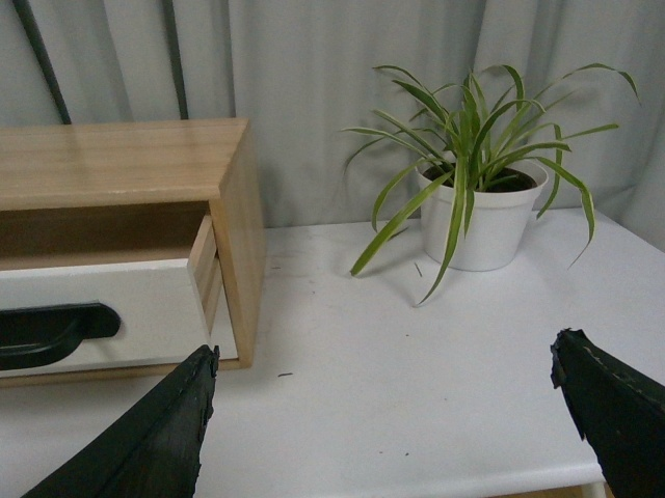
Relative to my gripper, is the black handle on the left or the right? Tell me briefly.
=> Left for the black handle.
Depth to the black handle, please. Tell me briefly.
=> 250 millimetres, roughly.
